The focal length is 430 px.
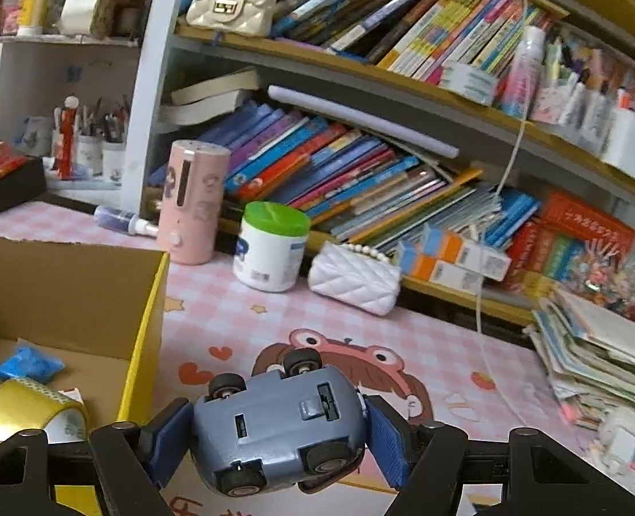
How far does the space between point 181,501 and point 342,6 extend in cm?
66.5

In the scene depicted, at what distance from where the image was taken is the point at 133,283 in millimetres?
337

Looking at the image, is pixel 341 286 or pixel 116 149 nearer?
pixel 341 286

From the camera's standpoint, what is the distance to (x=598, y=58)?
1.645 feet

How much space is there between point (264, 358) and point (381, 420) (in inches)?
13.12

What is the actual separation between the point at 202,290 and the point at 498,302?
0.481 meters

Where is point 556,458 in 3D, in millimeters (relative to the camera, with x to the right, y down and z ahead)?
(55, 43, 77)

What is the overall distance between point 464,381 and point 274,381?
0.436 metres

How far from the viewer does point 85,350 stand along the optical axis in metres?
0.355

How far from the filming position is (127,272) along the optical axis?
0.333 m

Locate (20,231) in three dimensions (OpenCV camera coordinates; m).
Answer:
(-0.450, -0.052, 0.541)

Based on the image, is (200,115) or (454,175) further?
(454,175)

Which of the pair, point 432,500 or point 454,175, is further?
point 454,175

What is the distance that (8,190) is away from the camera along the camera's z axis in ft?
1.939

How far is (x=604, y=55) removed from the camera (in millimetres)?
508

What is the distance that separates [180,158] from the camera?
530 mm

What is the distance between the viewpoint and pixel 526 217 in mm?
672
